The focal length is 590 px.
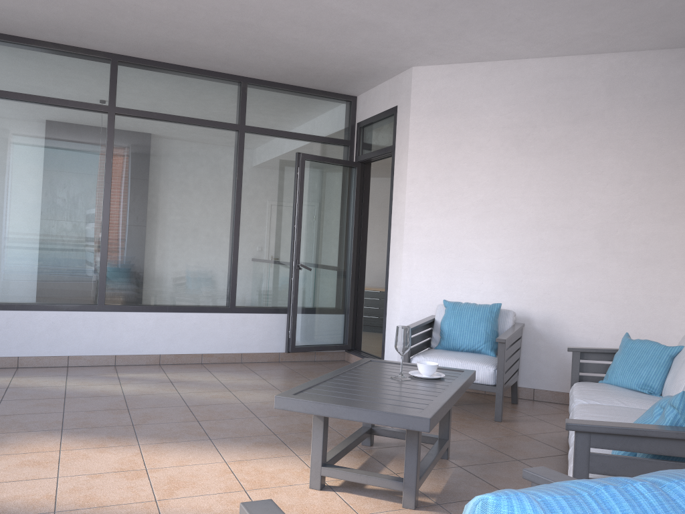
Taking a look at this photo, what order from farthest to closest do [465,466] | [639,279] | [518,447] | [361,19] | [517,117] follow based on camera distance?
1. [517,117]
2. [639,279]
3. [361,19]
4. [518,447]
5. [465,466]

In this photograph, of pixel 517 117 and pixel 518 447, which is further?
pixel 517 117

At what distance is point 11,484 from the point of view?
269 centimetres

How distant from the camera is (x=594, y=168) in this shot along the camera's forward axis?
4.87 m

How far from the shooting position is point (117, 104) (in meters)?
5.55

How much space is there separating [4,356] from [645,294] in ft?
17.7

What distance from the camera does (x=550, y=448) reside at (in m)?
3.68

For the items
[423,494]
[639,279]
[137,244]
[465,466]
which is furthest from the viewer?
[137,244]

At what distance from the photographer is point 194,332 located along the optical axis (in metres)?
5.82

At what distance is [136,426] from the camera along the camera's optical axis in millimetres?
3670

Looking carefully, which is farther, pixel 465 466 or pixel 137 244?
pixel 137 244

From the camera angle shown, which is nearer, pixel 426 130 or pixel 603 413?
pixel 603 413

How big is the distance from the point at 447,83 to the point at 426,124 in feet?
1.31

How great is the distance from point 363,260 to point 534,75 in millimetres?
2551

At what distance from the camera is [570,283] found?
4916 millimetres

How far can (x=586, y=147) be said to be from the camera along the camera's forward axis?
193 inches

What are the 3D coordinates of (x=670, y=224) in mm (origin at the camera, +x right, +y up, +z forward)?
(2578, 255, 4661)

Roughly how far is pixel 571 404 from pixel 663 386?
56 centimetres

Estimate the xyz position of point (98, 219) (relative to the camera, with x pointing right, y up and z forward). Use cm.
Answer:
(-226, 35, 550)

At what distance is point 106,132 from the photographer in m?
5.52

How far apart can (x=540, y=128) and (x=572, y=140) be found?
11.0 inches

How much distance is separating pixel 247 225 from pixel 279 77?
1.53 meters

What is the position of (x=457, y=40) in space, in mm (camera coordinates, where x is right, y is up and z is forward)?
(919, 1733, 4752)
